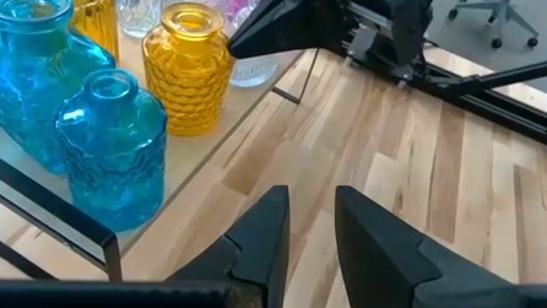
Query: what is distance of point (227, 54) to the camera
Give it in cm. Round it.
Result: 32 centimetres
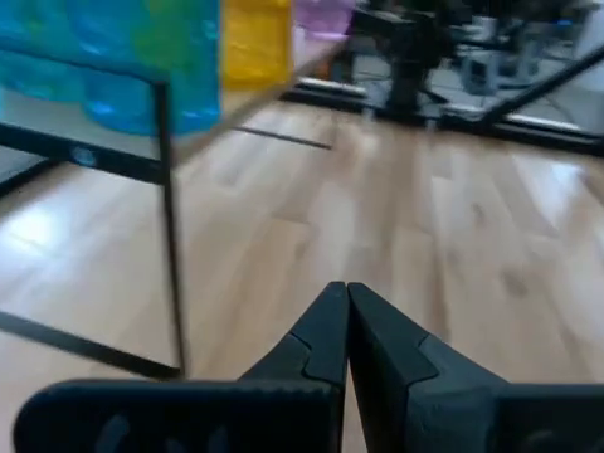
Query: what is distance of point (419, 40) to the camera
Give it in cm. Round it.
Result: 63 centimetres
